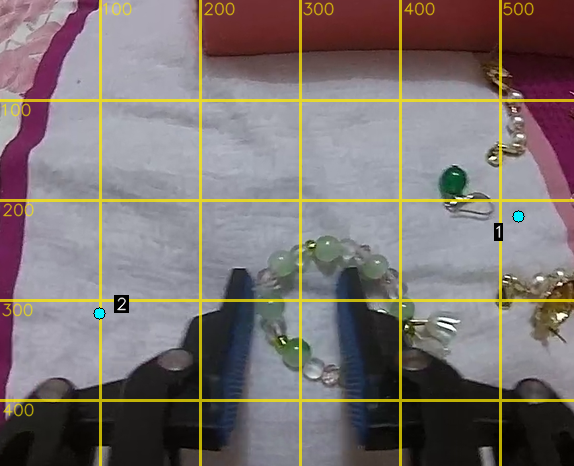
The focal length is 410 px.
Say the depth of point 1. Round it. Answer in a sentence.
Its depth is about 12 cm.
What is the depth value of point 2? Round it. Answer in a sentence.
I'd say 11 cm.
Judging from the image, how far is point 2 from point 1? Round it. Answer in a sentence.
I get 14 cm.
